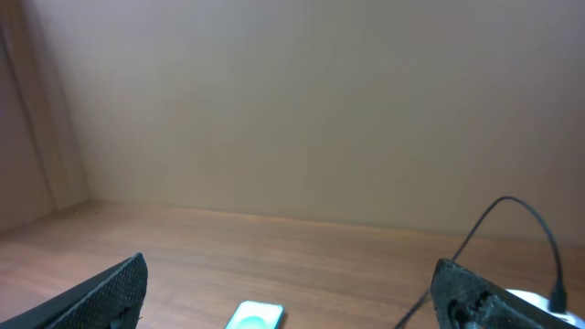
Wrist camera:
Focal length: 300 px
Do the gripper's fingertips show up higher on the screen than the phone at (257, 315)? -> yes
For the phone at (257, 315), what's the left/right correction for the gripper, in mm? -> 47 left
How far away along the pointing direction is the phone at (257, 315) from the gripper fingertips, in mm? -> 215
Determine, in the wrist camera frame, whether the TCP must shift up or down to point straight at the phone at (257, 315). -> down
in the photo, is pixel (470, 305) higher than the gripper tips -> no
